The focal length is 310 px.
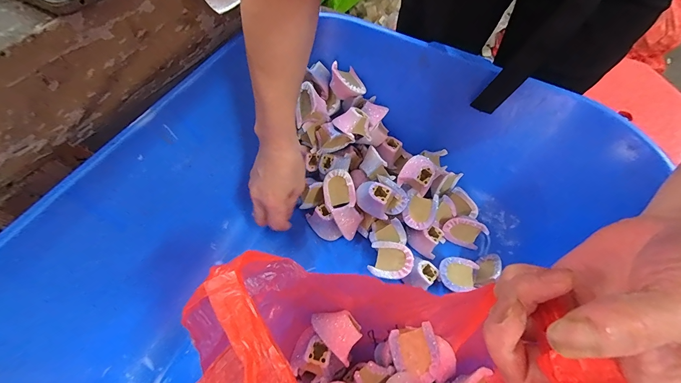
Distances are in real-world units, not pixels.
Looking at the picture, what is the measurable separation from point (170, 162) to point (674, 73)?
85.65 inches

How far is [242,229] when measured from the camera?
1.361 feet

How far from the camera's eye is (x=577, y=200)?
38.3cm

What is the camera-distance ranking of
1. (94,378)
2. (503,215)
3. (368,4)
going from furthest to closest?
1. (368,4)
2. (503,215)
3. (94,378)

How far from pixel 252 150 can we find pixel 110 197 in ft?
0.593

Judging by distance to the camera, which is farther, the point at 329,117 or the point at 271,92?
the point at 329,117

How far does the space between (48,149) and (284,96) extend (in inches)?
8.52

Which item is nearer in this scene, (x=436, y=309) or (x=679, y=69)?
(x=436, y=309)

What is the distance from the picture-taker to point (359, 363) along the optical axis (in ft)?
1.066

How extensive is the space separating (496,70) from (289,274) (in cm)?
35.2

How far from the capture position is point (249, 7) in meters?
0.269

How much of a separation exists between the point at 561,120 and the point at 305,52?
316 millimetres

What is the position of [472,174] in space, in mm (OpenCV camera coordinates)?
(193, -25, 448)

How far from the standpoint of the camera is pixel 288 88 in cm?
32.2

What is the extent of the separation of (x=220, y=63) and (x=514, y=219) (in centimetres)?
44.4

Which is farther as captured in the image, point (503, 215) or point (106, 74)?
point (503, 215)

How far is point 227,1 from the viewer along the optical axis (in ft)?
1.111

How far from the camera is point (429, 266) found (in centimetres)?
38.8

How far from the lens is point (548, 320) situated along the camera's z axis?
0.153 metres

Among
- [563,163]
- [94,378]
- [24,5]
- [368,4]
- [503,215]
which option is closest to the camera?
[24,5]

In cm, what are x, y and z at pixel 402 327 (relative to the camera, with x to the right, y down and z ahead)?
(6.3, 13.9, 31.2)

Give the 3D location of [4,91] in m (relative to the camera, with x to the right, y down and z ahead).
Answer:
(-0.258, -0.077, 0.236)

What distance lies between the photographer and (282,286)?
0.889 feet
